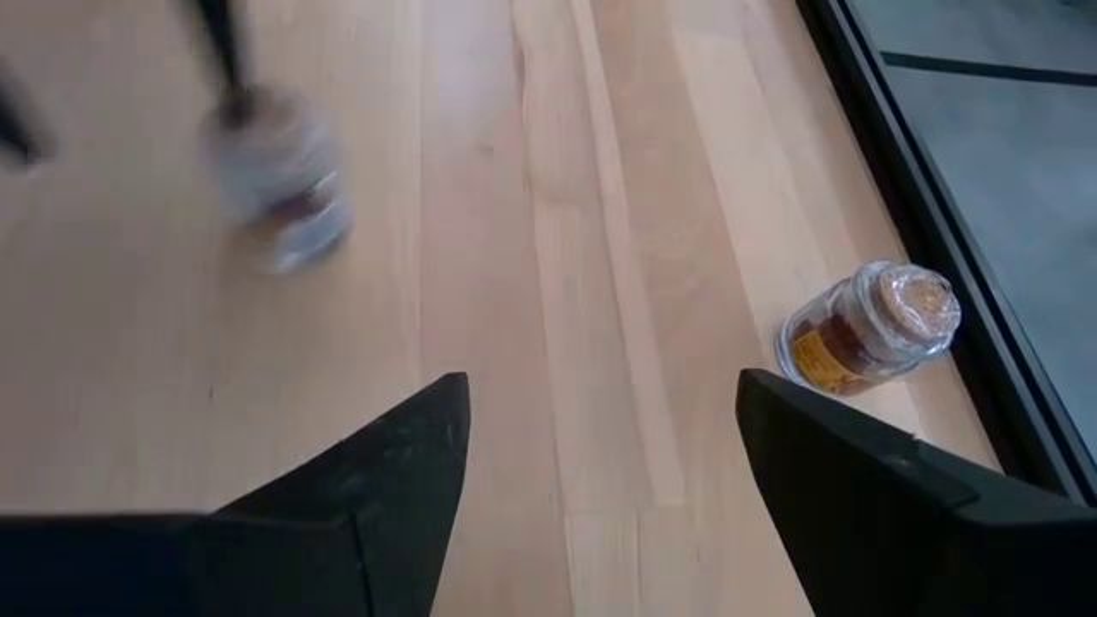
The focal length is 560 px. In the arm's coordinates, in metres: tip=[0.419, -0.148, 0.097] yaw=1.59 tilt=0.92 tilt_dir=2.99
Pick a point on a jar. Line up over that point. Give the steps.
Jar: pixel (878, 324)
Spot straight below the gripper: (517, 506)
Gap right in the image ≈ 0.119 m
Gap up in the image ≈ 0.056 m
Image right, in the arm's axes = (cos(yaw), sin(yaw)) = (cos(1.59), sin(1.59)) = (-0.019, 1.000)
Image up, in the arm's axes = (-sin(yaw), cos(yaw)) = (-1.000, -0.019)
Move = gap right × image right + gap up × image up = 0.119 × (-0.019, 1.000) + 0.056 × (-1.000, -0.019) = (-0.058, 0.118) m
Target = tip + move = (0.419, -0.148) + (-0.058, 0.118) = (0.361, -0.030) m
Distance to move = √((-0.058)² + 0.118²) = 0.131 m
Lined up already (within 0.02 m)? 0.131 ≥ 0.02, so no
